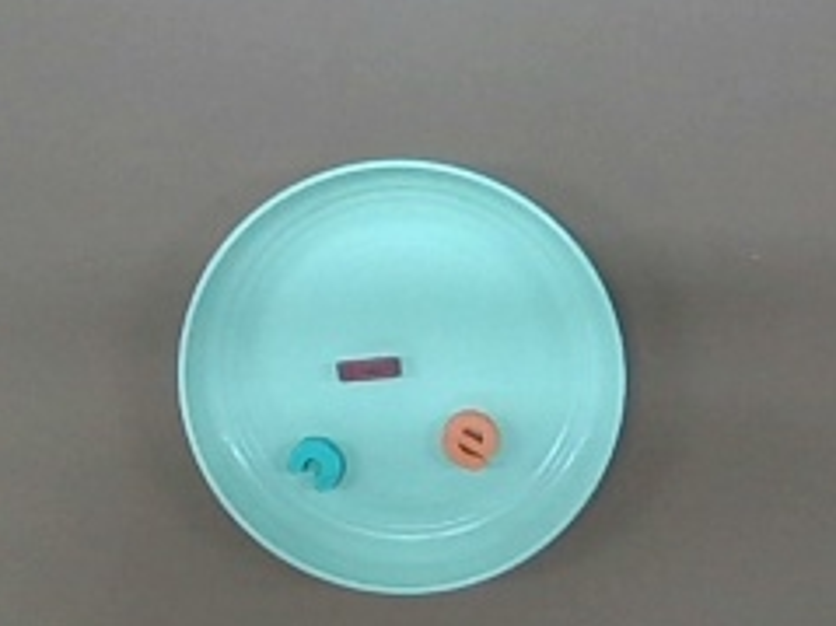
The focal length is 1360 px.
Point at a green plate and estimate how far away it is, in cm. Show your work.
Location: (424, 264)
Edges: (180, 377), (624, 377)
Size in the image = 624 - 180 = 444 px
Actual size ≈ 19.7 cm
Distance = focal length × actual size / size in the image = 1360 × 19.7 / 444 = 60.3 cm
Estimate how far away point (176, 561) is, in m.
0.638
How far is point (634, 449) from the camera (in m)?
0.626
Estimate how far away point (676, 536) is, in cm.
63.0
